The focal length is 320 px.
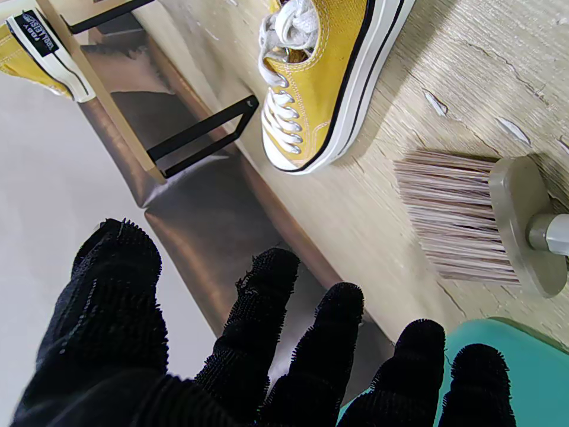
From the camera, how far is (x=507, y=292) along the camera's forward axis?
0.206 m

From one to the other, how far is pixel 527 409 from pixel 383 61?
206mm

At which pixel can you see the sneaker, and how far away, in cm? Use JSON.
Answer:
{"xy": [316, 88], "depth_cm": 19.0}

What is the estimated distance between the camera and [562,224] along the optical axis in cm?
13.1

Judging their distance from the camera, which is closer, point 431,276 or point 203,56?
point 431,276

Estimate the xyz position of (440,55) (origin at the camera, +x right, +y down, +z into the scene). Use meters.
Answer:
(0.077, -0.078, 0.163)

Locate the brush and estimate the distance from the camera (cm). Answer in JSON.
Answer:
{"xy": [482, 225], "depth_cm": 16.9}

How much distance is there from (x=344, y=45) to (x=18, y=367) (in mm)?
600

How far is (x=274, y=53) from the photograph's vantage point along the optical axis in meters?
0.187

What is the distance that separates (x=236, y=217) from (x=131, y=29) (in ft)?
1.832

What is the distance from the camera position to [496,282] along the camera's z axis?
0.183 meters

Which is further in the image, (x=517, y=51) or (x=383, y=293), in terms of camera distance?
(x=383, y=293)

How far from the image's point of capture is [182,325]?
0.486 metres

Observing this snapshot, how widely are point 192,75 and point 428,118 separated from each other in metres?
0.578

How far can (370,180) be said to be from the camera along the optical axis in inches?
11.03

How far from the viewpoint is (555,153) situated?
13.9 centimetres

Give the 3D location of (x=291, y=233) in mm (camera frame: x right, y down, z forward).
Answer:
(13, 35, 543)

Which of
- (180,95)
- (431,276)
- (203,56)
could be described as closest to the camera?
(431,276)

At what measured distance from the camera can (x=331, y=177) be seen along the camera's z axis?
1.130 feet
